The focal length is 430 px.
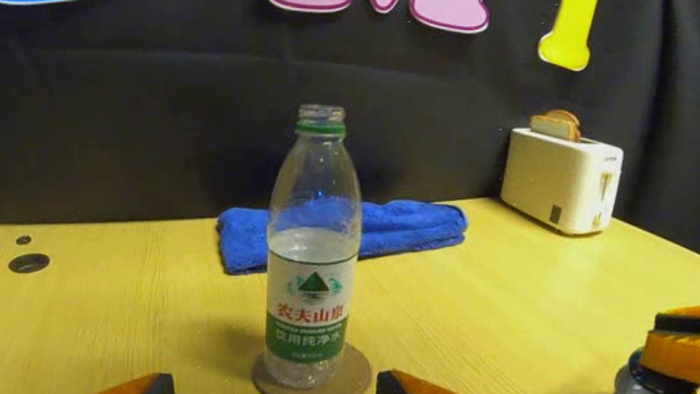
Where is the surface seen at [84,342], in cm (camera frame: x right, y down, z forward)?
(-23.9, 15.9, 31.2)

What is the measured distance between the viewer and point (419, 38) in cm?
56.0

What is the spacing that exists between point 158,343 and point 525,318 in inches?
15.00

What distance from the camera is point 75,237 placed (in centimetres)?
51.1

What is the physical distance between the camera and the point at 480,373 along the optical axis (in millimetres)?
336

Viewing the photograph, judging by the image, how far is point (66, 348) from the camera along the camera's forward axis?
29.6cm

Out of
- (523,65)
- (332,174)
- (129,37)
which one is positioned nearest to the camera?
(332,174)

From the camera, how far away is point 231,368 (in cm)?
32.4

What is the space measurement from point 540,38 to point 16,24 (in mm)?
805

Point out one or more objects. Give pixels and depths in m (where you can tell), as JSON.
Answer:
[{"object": "wooden table", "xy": [162, 325], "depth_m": 0.363}, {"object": "clear water bottle", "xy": [313, 259]}, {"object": "white toaster", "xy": [561, 180], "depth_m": 0.634}]

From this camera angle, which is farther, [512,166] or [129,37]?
[512,166]

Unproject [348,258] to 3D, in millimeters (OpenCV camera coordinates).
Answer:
(0, 46, 279)

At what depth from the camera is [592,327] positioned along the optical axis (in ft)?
1.293

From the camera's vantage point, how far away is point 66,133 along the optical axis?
461mm

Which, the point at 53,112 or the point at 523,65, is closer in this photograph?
the point at 53,112

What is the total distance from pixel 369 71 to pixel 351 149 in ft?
0.438

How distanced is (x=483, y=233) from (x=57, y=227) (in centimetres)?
67.2

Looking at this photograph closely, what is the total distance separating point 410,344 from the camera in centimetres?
37.9
